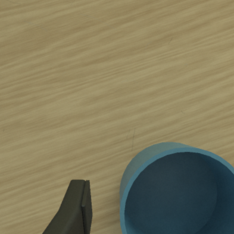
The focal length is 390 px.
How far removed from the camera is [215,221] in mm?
323

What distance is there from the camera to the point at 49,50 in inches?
13.73

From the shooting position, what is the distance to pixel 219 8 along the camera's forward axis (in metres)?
0.35

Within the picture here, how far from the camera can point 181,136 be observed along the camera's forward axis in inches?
13.64

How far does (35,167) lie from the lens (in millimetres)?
347
